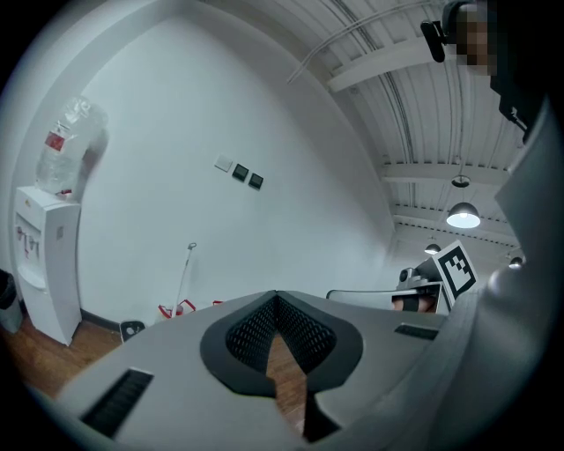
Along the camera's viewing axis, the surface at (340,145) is 135.4 cm out.
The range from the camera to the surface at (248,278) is 93.1 cm.
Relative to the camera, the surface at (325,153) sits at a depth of 121.8 cm.
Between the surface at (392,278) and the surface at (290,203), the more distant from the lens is the surface at (392,278).
